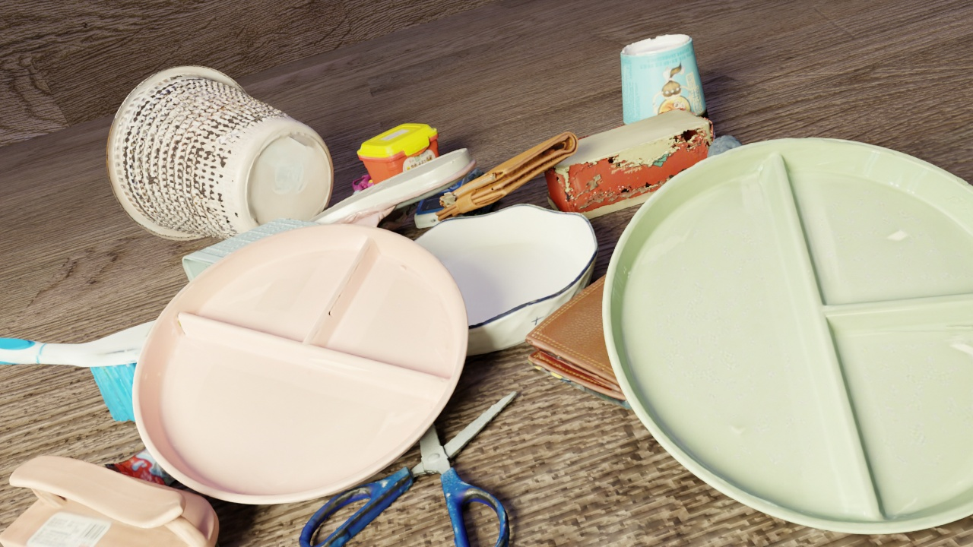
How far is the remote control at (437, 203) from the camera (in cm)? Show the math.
Opposite edges: (414, 213), (477, 175)
Physical span across the view ~ 8.7 cm
Span in the image = sqrt((477 - 414)**2 + (213 - 175)**2) = 74 px
Focal length ~ 700 px
Depth = focal length * physical span / span in the image = 700 * 8.7 / 74 = 82.3 cm
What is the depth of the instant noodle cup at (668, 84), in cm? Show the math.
Opposite edges: (663, 35), (663, 113)
Physical span across the view ~ 9.0 cm
Span in the image = 113 - 35 = 78 px
Depth = focal length * physical span / span in the image = 700 * 9.0 / 78 = 80.8 cm
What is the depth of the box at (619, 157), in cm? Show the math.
Opposite edges: (547, 189), (714, 138)
Physical span across the view ~ 18.1 cm
Span in the image = sqrt((714 - 547)**2 + (189 - 138)**2) = 175 px
Depth = focal length * physical span / span in the image = 700 * 18.1 / 175 = 72.4 cm
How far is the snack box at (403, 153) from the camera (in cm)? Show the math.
Opposite edges: (364, 165), (438, 133)
Physical span across the view ~ 10.3 cm
Span in the image = sqrt((438 - 364)**2 + (165 - 133)**2) = 81 px
Depth = focal length * physical span / span in the image = 700 * 10.3 / 81 = 89.0 cm
